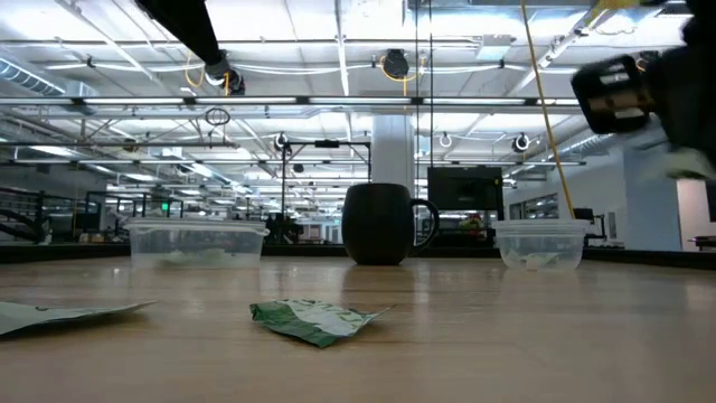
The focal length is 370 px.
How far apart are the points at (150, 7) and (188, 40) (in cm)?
3.5
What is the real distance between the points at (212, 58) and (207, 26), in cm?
3.5
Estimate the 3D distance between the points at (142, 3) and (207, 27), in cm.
7.9
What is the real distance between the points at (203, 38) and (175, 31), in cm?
4.5
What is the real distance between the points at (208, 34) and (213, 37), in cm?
0.3
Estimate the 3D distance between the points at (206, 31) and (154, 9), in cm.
6.1
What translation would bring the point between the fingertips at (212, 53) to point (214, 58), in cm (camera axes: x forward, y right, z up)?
1.3, -0.3, 0.1
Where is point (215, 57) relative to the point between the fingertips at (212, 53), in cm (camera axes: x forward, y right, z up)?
1.3, -0.3, 0.2
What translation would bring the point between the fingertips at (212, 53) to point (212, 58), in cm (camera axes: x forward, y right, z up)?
1.2, -0.5, 0.1
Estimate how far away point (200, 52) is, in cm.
26.7
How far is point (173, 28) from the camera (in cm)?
26.4
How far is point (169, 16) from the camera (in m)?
0.228
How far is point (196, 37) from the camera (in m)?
0.236
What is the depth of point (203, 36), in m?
0.237
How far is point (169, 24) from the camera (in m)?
0.264
